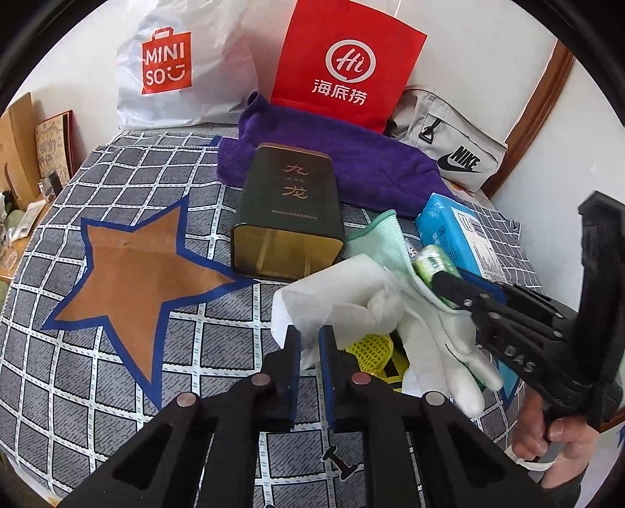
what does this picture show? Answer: a black gripper reaching toward a table with a grey checked cloth, where a dark tin, white gloves, a purple towel and several bags are laid out.
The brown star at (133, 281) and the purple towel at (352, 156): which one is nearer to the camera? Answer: I'd say the brown star.
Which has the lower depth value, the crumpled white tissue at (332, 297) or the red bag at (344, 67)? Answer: It looks like the crumpled white tissue is nearer.
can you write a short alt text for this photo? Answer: black gripper jaws over a checked tablecloth cluttered with bags, gloves and a dark tin.
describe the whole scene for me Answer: a table covered in a grey and white checked cloth with a big brown star holds a dark tin, white gloves, crumpled white material and a blue package. behind them are a purple towel, a white miniso bag, a red bag with chinese writing and a pale nike bag against a white wall. black gripper jaws reach in from the bottom, and a hand holds another black device on the right.
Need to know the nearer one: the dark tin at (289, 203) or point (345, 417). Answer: Closer: point (345, 417)
